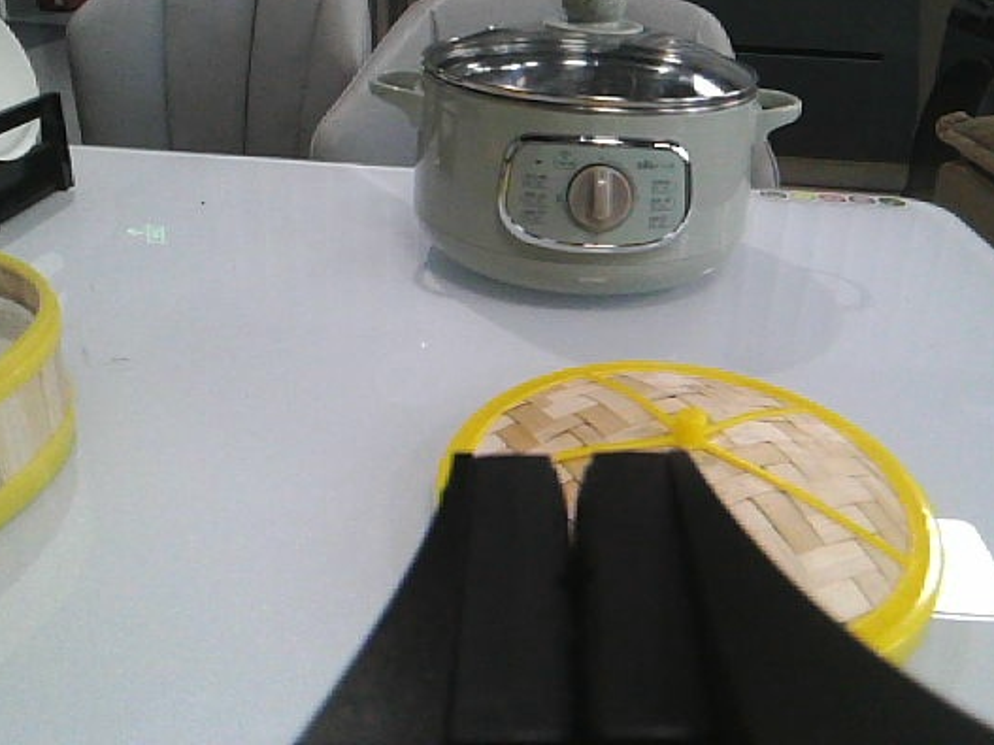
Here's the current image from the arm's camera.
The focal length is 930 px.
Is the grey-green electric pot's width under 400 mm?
yes
